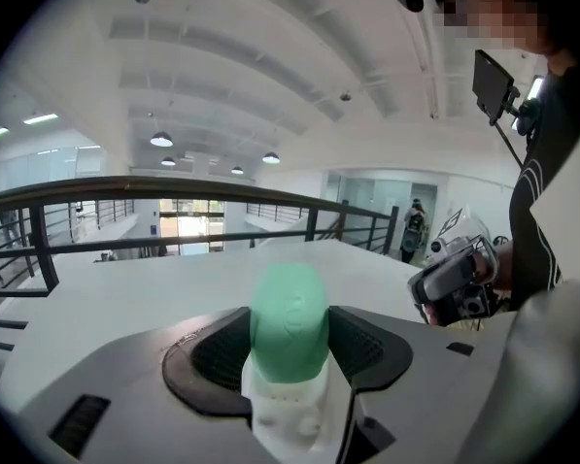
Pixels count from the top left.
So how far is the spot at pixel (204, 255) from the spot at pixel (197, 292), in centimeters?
24.8 cm

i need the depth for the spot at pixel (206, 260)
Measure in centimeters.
47.3 cm

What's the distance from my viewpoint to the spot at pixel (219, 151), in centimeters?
626.7 cm

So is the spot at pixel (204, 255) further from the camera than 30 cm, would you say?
yes

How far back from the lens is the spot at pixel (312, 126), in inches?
187.8 in

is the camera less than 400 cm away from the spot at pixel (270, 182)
no

